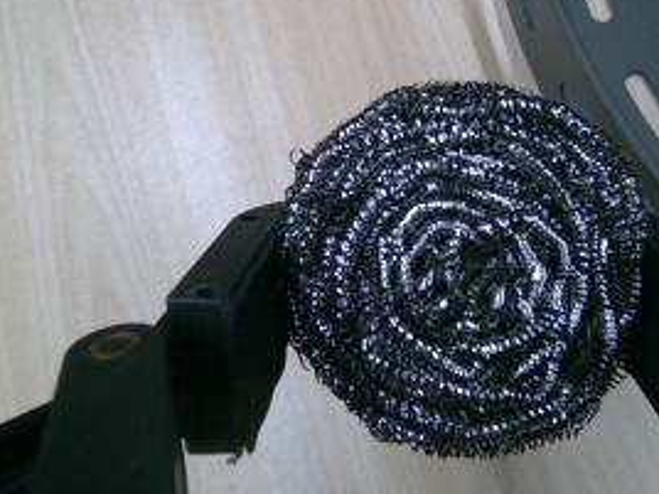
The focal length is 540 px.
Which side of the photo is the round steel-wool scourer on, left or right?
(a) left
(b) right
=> b
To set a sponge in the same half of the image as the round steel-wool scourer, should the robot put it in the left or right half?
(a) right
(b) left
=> a
